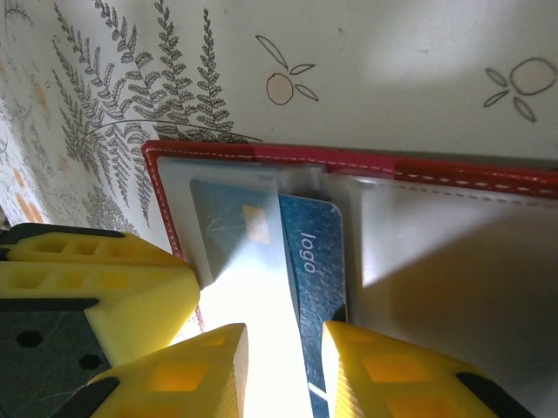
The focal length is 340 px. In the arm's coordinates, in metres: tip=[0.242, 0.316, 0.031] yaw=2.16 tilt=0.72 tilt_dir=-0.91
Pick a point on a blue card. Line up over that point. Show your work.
Blue card: pixel (316, 252)
Going straight down, the gripper lands at: (309, 316)
Error right in the picture ≈ 0.001 m
Error up in the picture ≈ 0.023 m
Picture right, in the arm's axes = (cos(yaw), sin(yaw)) = (cos(2.16), sin(2.16)) = (-0.556, 0.831)
Picture up, in the arm's axes = (-sin(yaw), cos(yaw)) = (-0.831, -0.556)
Move = error right · picture right + error up · picture up = 0.001 · (-0.556, 0.831) + 0.023 · (-0.831, -0.556) = (-0.020, -0.012) m
Goal = tip + move = (0.242, 0.316) + (-0.020, -0.012) = (0.222, 0.304) m
Length of the move = √((-0.020)² + (-0.012)²) = 0.023 m
Already lined up (within 0.02 m)? 0.023 ≥ 0.02, so no
